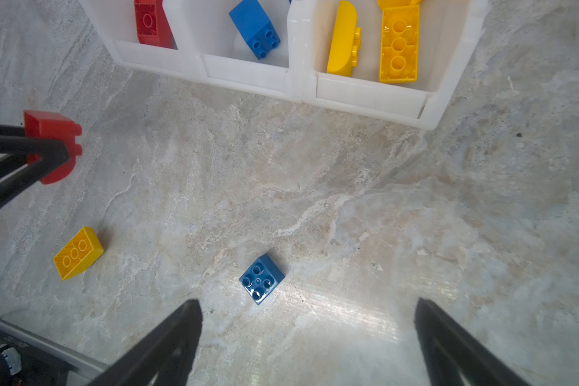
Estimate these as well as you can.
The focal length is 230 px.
### If paint floods the photo upward from the bottom, does the blue brick @ x=249, y=17 stay clear of it longer than the yellow lego @ x=82, y=251? Format: JSON
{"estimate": "yes"}

### Going to the yellow lego @ x=82, y=251 after the blue brick @ x=249, y=17, would the gripper head left or right? Format: JSON
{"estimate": "left"}

### If you extend the line from the yellow lego @ x=82, y=251 through the blue brick @ x=249, y=17 beyond the blue brick @ x=249, y=17, does it keep heading left or right horizontally? Format: JSON
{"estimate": "right"}

### Moving your eyes downward from the top of the picture, which do you hit first: the yellow lego @ x=82, y=251 or the blue brick @ x=249, y=17? Format: JSON
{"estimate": "the blue brick"}

